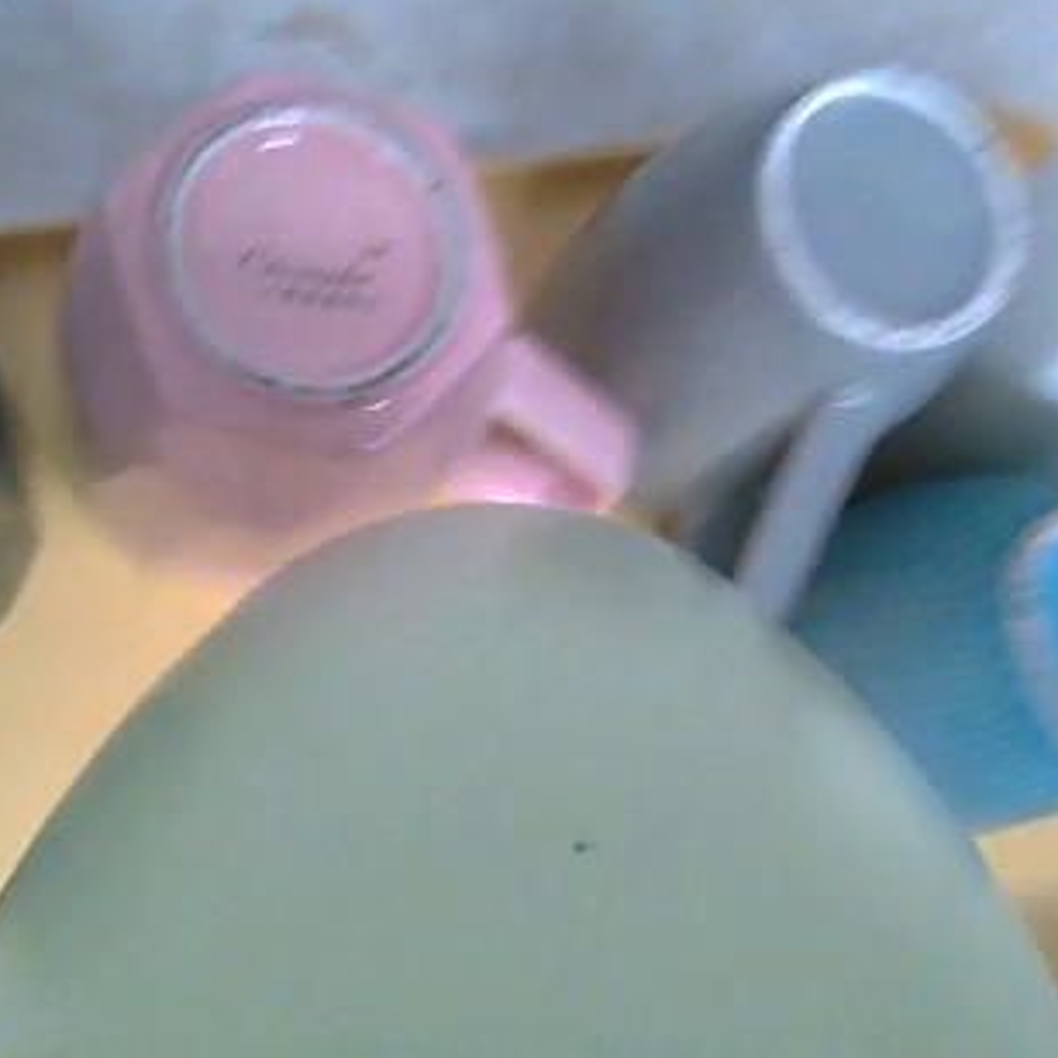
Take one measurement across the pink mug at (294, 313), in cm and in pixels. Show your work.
Real size: about 7.1 cm
Endpoints: (68, 347), (504, 282)
Apparent size = sqrt((504 - 68)^2 + (347 - 282)^2) = 441 px
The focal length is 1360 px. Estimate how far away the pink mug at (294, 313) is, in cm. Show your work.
Distance = focal length * real size / apparent size = 1360 * 7.1 / 441 = 21.9 cm
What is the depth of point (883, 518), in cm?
27.9
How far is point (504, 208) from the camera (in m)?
0.333
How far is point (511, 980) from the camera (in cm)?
6.0
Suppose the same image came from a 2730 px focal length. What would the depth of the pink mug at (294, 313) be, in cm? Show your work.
Distance = focal length * real size / apparent size = 2730 * 7.1 / 441 = 44.0 cm
